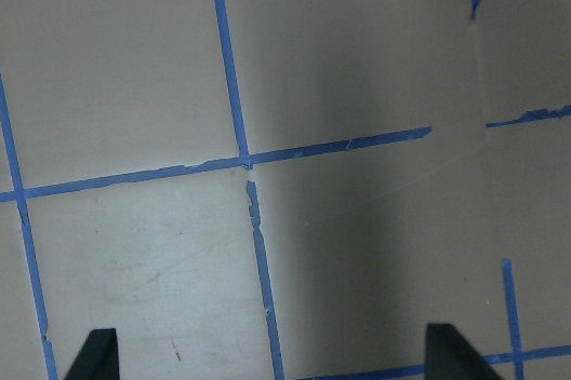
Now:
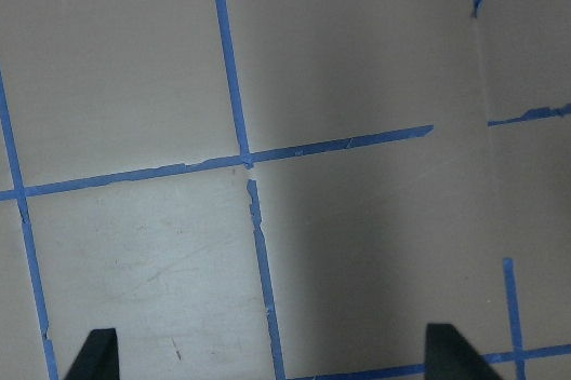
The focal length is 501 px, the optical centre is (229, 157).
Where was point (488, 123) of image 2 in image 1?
[486, 125]
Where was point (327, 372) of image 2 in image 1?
[326, 374]
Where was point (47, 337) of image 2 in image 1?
[46, 338]
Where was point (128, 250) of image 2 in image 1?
[127, 252]
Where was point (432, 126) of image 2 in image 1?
[430, 128]
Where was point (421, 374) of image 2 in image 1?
[421, 375]
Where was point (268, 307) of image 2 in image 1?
[268, 308]
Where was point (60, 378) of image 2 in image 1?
[59, 379]
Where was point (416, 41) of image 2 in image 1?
[415, 43]
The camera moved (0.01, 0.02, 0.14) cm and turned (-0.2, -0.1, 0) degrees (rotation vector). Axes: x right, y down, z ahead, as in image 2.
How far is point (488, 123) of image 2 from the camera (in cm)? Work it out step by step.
Match in image 1: (486, 125)
Lens distortion: small
Corrected for the turn = (486, 125) rotated by (0.2, 0.1, 0) degrees = (487, 123)
Parallax in x = 487 - 488 = -1 px, too small to triangulate
Depth: about 48.9 cm
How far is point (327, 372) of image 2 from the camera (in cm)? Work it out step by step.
Match in image 1: (326, 374)
Lens distortion: small
Corrected for the turn = (326, 374) rotated by (0.2, 0.1, 0) degrees = (327, 372)
Parallax in x = 327 - 327 = 0 px, too small to triangulate
Depth: about 51.9 cm
